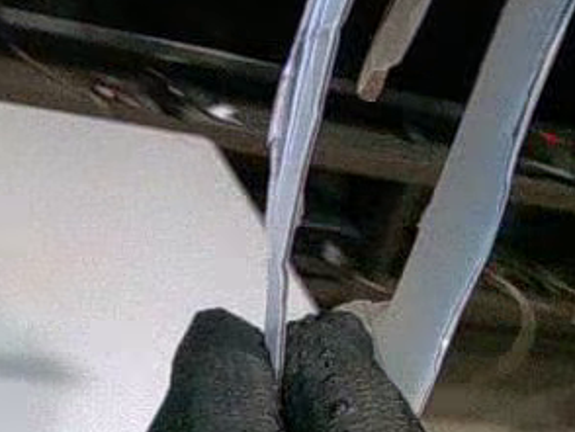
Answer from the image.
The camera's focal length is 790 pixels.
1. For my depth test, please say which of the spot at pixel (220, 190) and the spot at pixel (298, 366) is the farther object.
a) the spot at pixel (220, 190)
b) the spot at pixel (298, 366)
a
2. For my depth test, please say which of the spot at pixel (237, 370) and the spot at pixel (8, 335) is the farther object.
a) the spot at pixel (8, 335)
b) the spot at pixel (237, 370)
a
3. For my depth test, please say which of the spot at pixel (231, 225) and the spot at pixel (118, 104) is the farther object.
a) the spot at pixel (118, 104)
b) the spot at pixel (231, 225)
a
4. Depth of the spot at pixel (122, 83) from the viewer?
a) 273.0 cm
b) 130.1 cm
b
